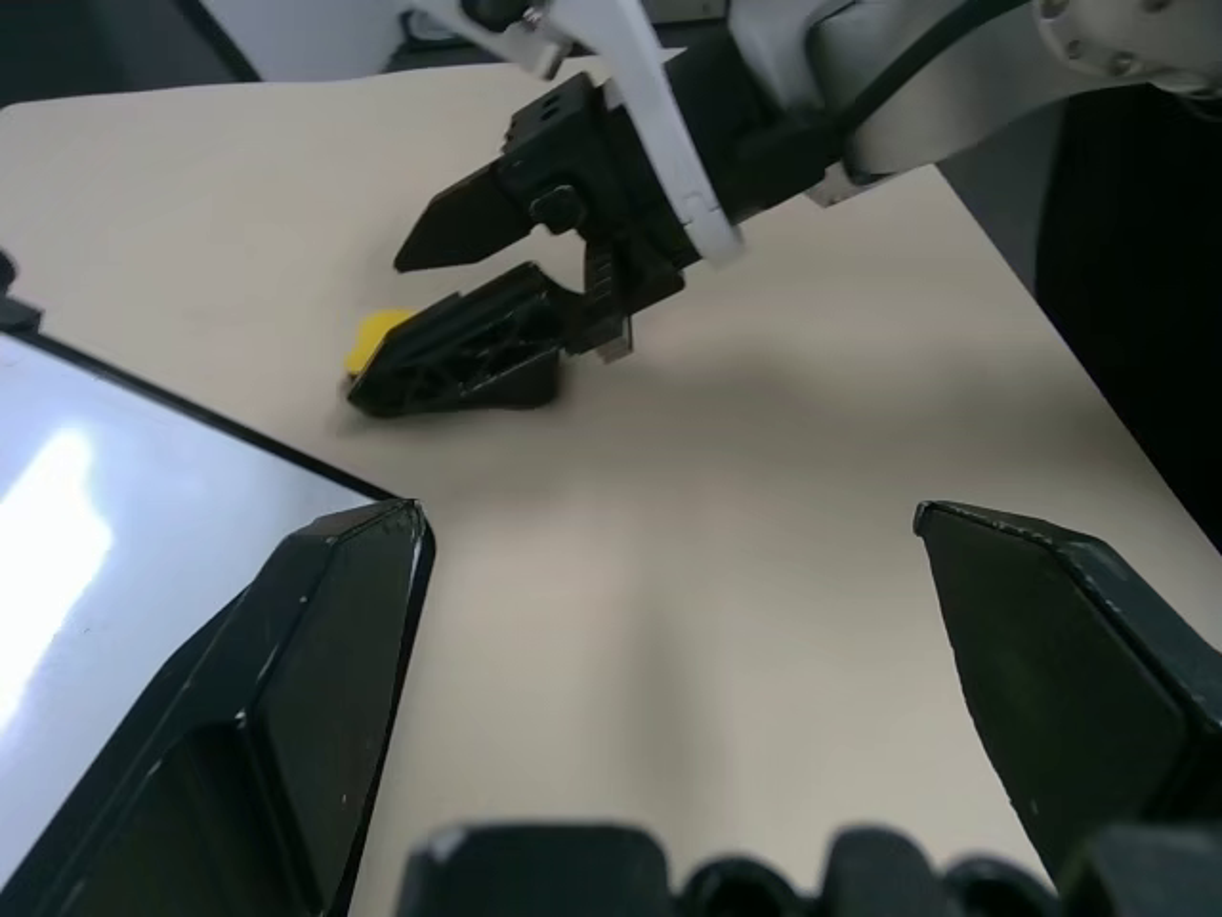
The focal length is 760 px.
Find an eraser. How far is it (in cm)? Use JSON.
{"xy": [371, 341], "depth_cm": 26.2}
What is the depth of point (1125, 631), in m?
0.07
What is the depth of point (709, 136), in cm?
20.2
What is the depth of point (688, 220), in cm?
20.9
